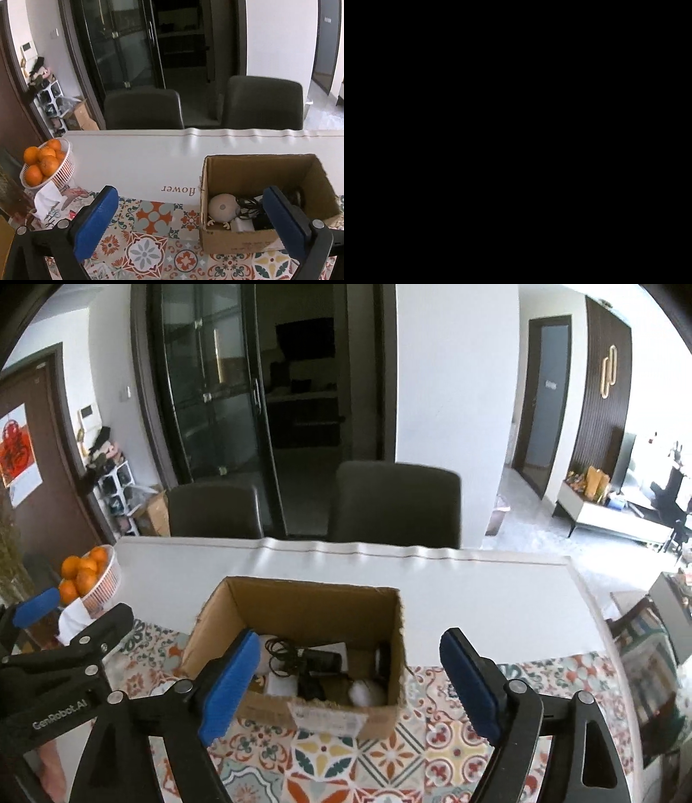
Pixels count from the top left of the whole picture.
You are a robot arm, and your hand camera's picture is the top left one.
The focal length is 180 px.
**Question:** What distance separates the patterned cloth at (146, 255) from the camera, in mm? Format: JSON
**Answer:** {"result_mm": 328}

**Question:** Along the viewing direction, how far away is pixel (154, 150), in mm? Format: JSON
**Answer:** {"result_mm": 586}

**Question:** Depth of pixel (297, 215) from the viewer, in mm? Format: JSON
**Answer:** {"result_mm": 67}

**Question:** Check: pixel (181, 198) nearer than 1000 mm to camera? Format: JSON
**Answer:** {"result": true}

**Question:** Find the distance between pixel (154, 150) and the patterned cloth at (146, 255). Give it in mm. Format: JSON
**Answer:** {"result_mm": 339}

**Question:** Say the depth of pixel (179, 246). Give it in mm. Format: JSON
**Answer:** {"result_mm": 334}

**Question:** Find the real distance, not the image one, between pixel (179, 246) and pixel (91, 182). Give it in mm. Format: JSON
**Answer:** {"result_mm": 347}

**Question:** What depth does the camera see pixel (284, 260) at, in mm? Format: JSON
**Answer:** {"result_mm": 248}

